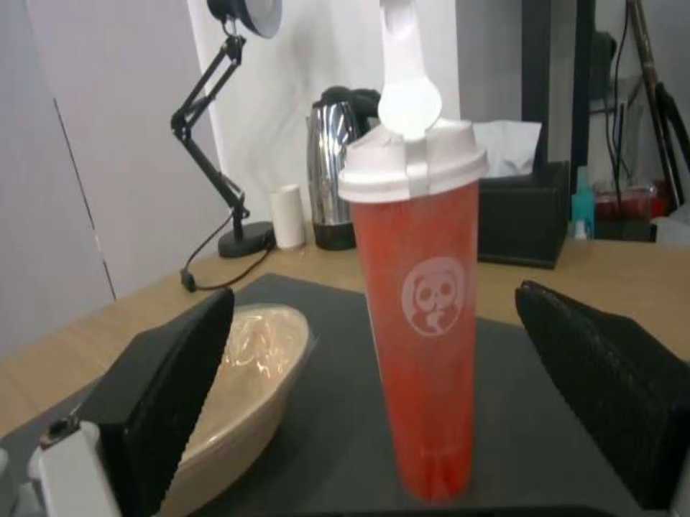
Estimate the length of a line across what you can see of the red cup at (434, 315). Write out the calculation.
Physical size ≈ 17.2 cm
Edges: (415, 198), (463, 490)
Size in pixels = √((463 − 415)² + (490 − 198)²) = 296 px
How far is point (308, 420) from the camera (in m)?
0.336
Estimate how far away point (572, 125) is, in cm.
107.3
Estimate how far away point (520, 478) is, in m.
0.249
